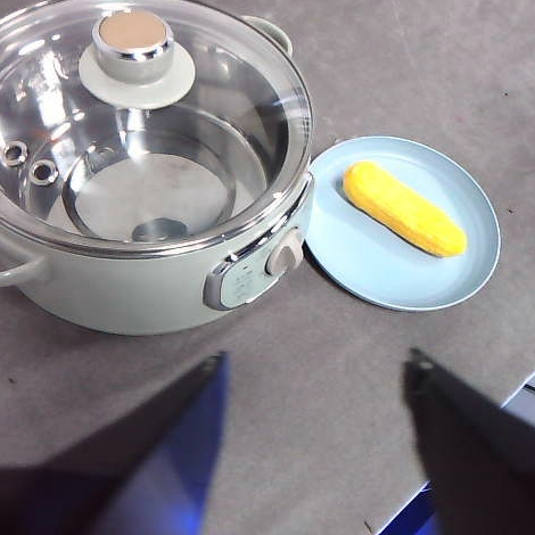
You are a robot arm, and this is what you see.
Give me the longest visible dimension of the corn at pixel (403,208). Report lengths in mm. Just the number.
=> 136
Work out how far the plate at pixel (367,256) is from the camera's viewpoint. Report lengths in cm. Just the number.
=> 48.3
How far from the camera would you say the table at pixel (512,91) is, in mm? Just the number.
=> 648
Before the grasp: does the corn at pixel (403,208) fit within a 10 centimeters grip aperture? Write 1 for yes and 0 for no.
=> 1
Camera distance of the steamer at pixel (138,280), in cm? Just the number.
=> 32.0
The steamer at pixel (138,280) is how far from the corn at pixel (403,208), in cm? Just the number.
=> 26.3
